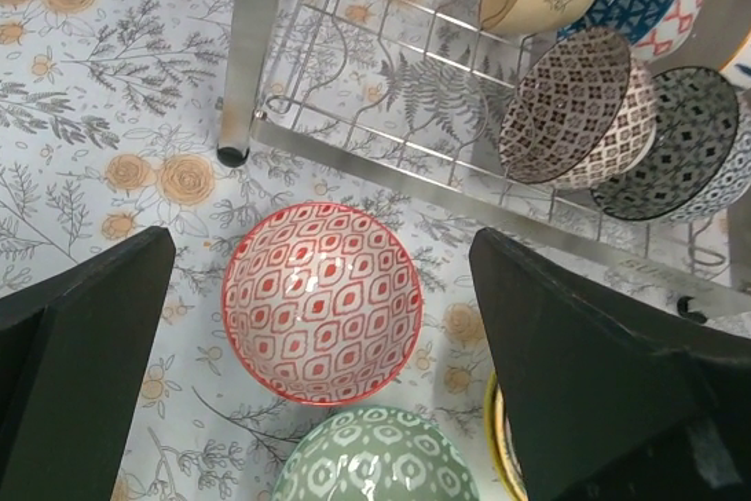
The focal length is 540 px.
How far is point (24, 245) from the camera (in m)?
0.340
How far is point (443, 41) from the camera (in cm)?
47.2
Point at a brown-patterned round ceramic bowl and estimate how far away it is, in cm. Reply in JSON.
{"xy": [579, 119], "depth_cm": 33.6}
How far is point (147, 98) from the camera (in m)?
0.394
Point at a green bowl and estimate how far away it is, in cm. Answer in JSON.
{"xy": [367, 453], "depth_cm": 29.0}
